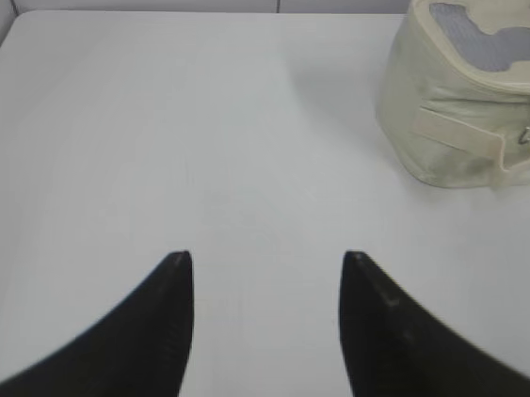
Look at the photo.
What is the depth gap between the gripper fingertips and the bag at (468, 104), along the approach direction only? Tell me briefly. 30.9 cm in the pointing direction.
Which way is the bag from the gripper, left or right? Tell me briefly. Right, that's it.
